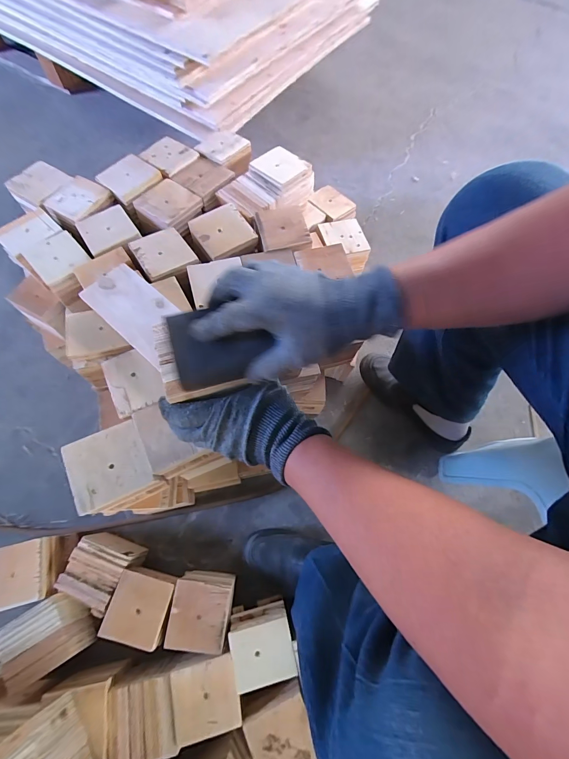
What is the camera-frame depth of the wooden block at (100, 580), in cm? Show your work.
Edges: (142, 546), (94, 616)
Real span across the line of sight ≈ 14.4 cm
Apparent span = sqrt((142 - 94)^2 + (616 - 546)^2) = 85 px
Focal length ≈ 320 px
Depth = focal length * real span / apparent span = 320 * 14.4 / 85 = 54.2 cm
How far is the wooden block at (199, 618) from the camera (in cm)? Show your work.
Edges: (207, 571), (192, 653)
Real span across the line of sight ≈ 13.6 cm
Apparent span = sqrt((207 - 192)^2 + (653 - 571)^2) = 83 px
Depth = focal length * real span / apparent span = 320 * 13.6 / 83 = 52.4 cm
